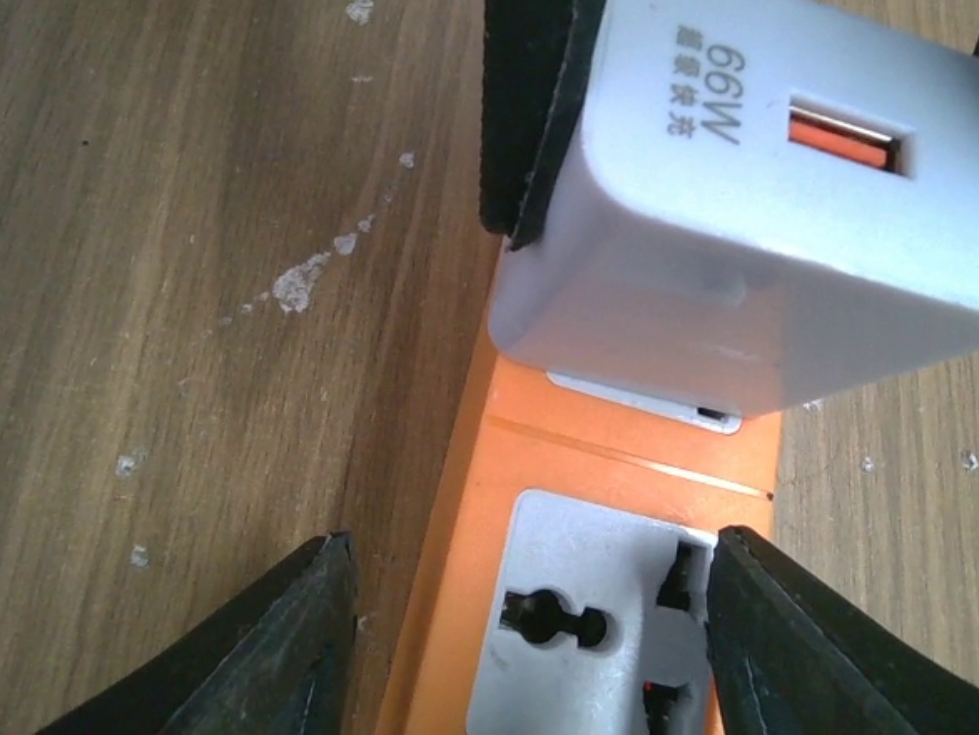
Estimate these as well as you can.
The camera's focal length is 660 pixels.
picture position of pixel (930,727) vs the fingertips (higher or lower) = lower
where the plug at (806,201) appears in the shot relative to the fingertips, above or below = above
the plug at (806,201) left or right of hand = right
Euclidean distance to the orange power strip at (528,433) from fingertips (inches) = 0.8
